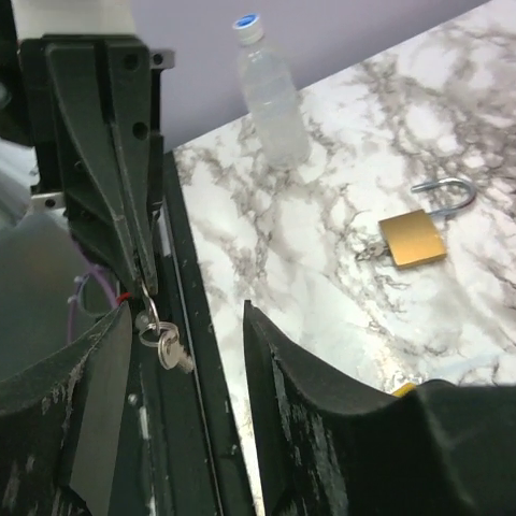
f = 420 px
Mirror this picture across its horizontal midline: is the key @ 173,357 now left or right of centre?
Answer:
left
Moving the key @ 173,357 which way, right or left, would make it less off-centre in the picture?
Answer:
right
